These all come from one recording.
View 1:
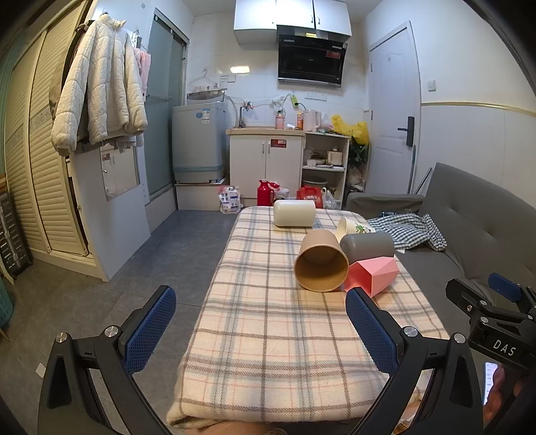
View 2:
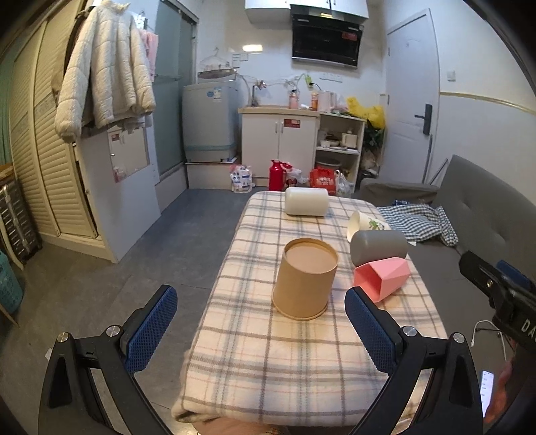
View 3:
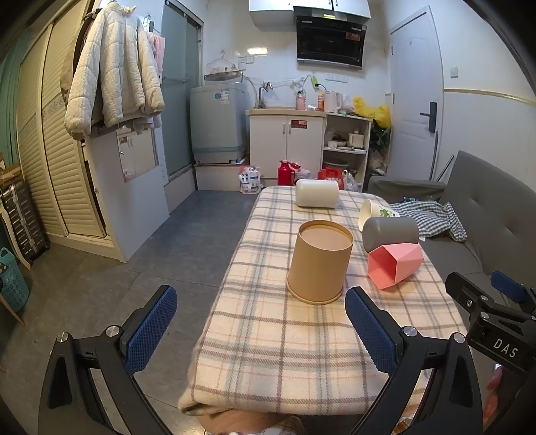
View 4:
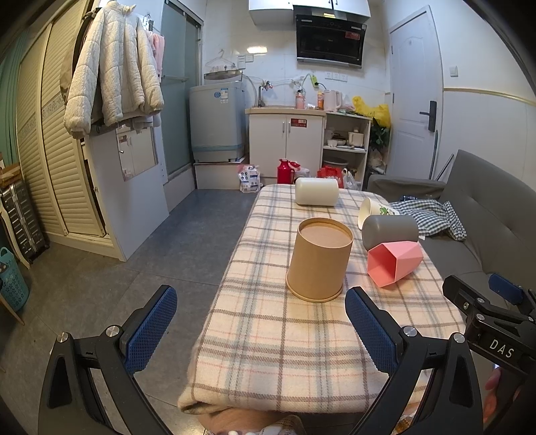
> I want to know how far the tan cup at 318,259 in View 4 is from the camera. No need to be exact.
Its depth is about 229mm.
